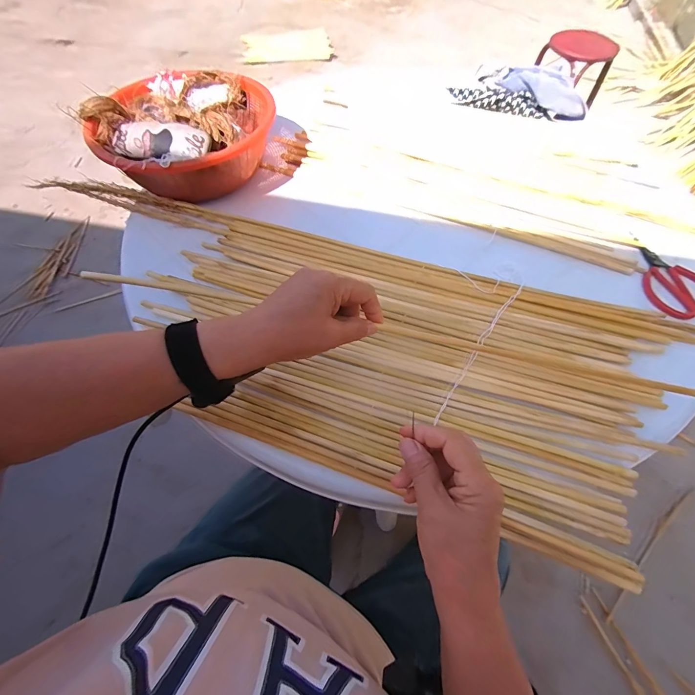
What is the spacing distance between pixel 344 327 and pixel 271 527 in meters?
0.333

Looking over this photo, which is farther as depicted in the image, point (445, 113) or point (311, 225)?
point (445, 113)

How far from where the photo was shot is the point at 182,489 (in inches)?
40.04

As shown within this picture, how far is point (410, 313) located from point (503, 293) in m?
0.125

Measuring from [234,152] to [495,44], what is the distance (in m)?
2.243

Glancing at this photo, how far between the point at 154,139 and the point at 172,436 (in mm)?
836

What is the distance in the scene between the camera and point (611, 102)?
175.9cm

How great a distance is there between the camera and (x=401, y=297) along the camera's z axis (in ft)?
1.475

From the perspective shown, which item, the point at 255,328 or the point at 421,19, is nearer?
the point at 255,328

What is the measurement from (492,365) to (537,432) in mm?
83

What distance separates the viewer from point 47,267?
1.352 meters

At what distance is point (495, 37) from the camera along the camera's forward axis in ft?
6.449

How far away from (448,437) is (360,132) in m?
0.572

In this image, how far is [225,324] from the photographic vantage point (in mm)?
261

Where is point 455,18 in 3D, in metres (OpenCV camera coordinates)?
(0.644, -1.963, 2.108)

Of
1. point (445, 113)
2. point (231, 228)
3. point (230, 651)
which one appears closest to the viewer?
point (230, 651)

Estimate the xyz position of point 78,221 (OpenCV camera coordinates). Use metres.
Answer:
(-1.142, -0.535, 1.500)

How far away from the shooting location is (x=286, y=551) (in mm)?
467

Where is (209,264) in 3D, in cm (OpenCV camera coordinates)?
(-18.8, -11.3, 48.2)

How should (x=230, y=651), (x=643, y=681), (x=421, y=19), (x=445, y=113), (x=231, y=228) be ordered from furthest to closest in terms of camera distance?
(x=421, y=19), (x=643, y=681), (x=445, y=113), (x=231, y=228), (x=230, y=651)

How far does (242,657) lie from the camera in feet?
0.738

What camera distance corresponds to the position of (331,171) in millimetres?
556

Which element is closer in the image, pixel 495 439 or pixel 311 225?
pixel 495 439
